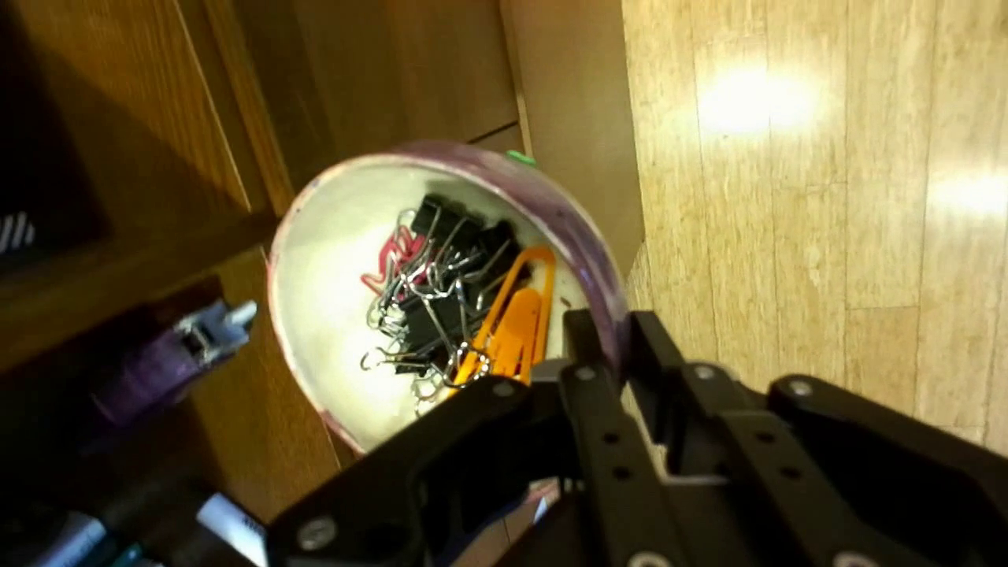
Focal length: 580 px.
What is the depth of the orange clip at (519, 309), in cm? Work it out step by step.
Physical size ≈ 1.7 cm
Edge pixels: (496, 297), (547, 323)
Size in pixels = √((547 - 496)² + (323 - 297)²) = 57 px
Depth = focal length · physical size / size in pixels = 580 · 1.7 / 57 = 17.3 cm
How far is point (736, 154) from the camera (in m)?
1.201
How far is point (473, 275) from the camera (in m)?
0.180
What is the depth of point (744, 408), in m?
0.115
